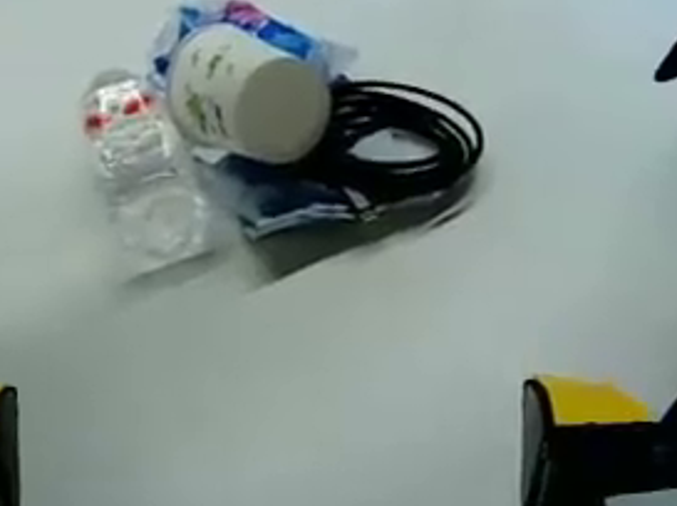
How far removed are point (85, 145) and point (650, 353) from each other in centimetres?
38.0

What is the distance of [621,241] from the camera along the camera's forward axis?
0.884 ft

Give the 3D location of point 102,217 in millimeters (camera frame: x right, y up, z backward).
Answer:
(-141, 18, -292)

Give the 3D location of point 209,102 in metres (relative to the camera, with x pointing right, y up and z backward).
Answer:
(-0.063, 0.073, -0.244)

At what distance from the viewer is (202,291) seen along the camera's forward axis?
254 millimetres

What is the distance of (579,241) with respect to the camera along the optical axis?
27.1 centimetres

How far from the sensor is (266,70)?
22.9cm

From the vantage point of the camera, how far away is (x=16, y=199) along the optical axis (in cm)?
30.2

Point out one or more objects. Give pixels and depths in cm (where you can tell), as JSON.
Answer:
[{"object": "white paper cup", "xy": [251, 100], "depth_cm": 23.1}, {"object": "crushed clear water bottle", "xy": [140, 177]}, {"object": "big white table", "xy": [281, 388], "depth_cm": 21.8}, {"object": "blue packet", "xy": [276, 33]}]

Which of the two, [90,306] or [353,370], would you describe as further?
[90,306]

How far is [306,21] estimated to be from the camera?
1.602 ft

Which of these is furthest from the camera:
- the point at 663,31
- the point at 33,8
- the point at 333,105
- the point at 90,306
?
the point at 33,8

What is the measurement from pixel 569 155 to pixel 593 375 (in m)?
0.167

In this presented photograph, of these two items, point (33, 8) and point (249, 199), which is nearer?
point (249, 199)

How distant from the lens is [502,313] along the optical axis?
24.2cm

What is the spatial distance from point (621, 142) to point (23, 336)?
0.396 metres

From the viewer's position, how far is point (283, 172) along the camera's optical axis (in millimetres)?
276

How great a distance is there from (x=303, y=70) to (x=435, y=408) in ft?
0.541
